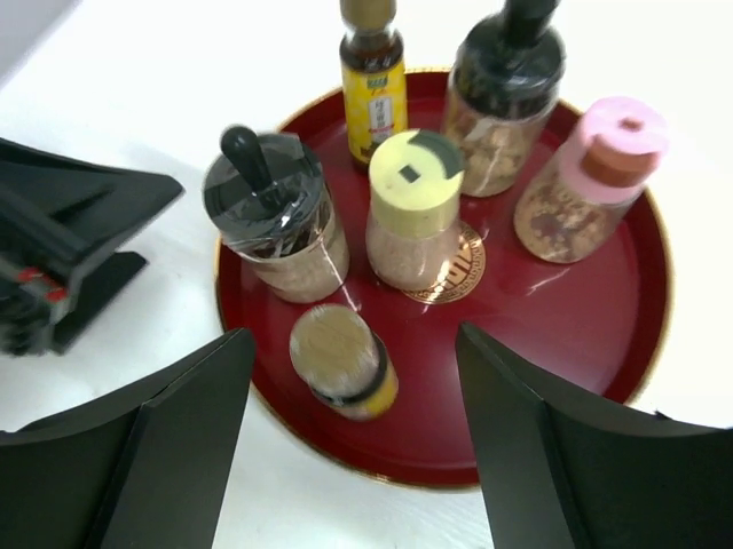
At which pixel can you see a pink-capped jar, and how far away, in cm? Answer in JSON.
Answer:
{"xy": [590, 177], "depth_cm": 23.2}

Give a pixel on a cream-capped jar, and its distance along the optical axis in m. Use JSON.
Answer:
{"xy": [412, 206], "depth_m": 0.217}

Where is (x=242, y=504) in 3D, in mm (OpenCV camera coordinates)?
(-79, 142, 280)

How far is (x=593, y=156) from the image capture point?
22.2 centimetres

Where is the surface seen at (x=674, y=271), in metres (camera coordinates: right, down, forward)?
(0.213, -0.005, 0.310)

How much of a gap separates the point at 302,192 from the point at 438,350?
14.3 cm

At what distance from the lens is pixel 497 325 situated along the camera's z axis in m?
0.302

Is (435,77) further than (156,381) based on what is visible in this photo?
Yes

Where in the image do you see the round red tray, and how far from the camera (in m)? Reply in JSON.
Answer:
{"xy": [596, 332], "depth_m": 0.295}

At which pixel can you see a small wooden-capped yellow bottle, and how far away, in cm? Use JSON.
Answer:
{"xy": [341, 360], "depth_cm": 14.8}

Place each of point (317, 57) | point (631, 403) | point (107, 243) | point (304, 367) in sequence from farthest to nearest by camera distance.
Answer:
1. point (317, 57)
2. point (631, 403)
3. point (107, 243)
4. point (304, 367)

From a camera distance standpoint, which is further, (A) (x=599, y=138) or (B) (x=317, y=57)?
(B) (x=317, y=57)

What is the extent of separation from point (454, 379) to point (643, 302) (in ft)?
0.442

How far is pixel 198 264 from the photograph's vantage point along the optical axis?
1.095 feet

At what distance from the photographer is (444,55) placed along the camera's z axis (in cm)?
38.6

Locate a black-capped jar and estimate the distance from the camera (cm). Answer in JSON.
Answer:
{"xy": [504, 97], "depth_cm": 24.2}

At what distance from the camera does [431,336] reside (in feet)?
0.993

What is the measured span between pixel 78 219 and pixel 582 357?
29.6 cm

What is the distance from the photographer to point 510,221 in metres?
0.328

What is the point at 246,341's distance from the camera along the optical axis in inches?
5.66

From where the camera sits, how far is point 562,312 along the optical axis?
302 mm

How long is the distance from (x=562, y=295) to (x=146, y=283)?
299 millimetres

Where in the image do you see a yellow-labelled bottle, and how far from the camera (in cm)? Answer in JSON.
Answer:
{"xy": [375, 69], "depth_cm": 25.0}
